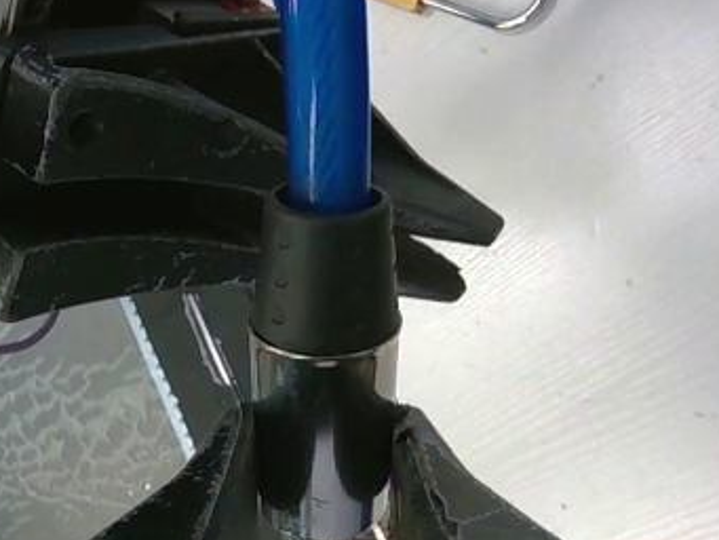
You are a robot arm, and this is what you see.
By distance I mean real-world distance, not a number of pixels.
direct distance the spot at pixel 614,133–the spot at pixel 173,492: 0.370 metres
est. distance the spot at pixel 338,13 to the spot at pixel 486,296: 0.357 metres
the spot at pixel 338,13 or the spot at pixel 146,330 farther away: the spot at pixel 146,330
viewer distance to the spot at pixel 608,349: 0.422 metres
distance to the spot at pixel 614,133 minus distance to the spot at pixel 140,125: 0.263 metres
d(the spot at pixel 140,125, the spot at pixel 608,349): 0.320 metres
viewer distance to the spot at pixel 486,296: 0.458 metres
depth of the spot at pixel 173,492: 0.099 metres
